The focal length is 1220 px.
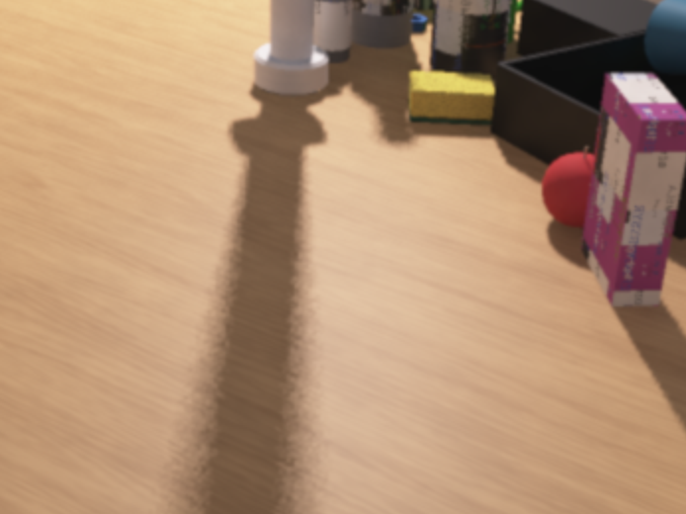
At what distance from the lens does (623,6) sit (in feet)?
4.48

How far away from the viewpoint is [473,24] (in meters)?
1.30

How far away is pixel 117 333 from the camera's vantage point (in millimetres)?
894

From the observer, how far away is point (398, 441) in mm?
794

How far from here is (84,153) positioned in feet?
3.77

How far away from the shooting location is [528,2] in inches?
54.57

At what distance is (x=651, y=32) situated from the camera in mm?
1233

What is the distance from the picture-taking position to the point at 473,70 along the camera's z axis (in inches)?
52.32

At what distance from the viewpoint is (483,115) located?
1.23 meters

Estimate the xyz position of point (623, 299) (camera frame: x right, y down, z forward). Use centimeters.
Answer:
(22.0, 3.4, 94.1)
